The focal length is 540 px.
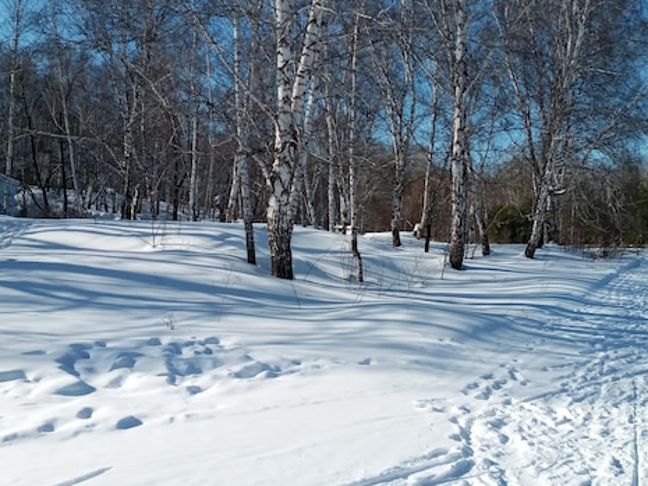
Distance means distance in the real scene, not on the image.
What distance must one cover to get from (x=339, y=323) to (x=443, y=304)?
8.18ft

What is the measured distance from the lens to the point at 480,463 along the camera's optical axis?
3015 mm

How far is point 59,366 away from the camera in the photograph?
421cm

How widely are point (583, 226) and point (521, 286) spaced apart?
53.2 feet

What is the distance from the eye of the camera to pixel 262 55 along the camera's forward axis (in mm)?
9539

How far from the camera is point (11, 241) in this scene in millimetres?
11884

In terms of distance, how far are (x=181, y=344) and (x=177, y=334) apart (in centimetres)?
29

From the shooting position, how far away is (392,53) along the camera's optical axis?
16.5 metres

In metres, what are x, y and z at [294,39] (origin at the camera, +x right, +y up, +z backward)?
(-0.47, 3.31, -8.85)

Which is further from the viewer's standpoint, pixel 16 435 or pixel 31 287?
pixel 31 287

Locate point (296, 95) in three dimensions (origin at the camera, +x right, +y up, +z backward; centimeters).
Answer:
(-41, 219, -807)

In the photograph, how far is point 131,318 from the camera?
5687 mm

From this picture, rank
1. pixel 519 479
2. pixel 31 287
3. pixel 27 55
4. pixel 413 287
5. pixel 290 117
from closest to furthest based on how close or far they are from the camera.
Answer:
1. pixel 519 479
2. pixel 31 287
3. pixel 290 117
4. pixel 413 287
5. pixel 27 55

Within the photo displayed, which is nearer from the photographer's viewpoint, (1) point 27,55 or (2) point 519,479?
(2) point 519,479

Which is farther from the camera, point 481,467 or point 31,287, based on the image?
point 31,287

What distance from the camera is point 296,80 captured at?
8153 millimetres

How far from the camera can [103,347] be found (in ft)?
15.5

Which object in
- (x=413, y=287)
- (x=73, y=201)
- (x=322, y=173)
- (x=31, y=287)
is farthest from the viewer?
(x=73, y=201)

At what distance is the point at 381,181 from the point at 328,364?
837 inches

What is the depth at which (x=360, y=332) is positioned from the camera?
5.84 m

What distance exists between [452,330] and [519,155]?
601 inches

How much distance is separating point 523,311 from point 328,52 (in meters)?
6.42

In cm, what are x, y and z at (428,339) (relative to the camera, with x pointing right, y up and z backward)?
(112, -103, -576)
